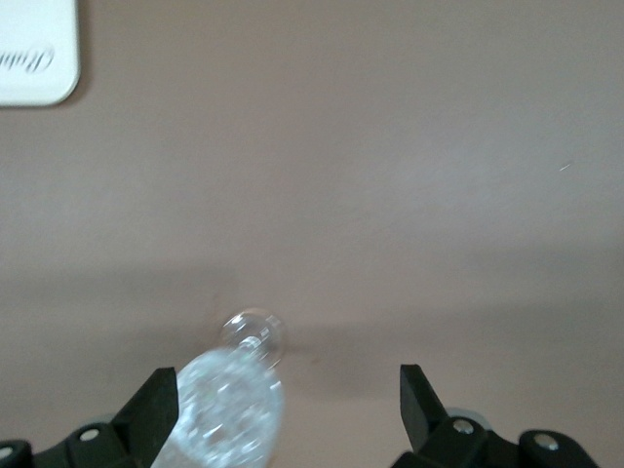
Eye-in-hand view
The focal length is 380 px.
Measured from the camera, the spot at (x=510, y=430) is 40.8 cm away.
The distance between the lens and the spot at (x=576, y=22) is 39.8 cm.
Judging by eye, the spot at (x=303, y=291) is 39.8 cm from the camera.
The camera depth at the spot at (x=95, y=239) is 39.0 cm.
In this image, the depth of the spot at (x=60, y=154) is roughly 38.6 cm.
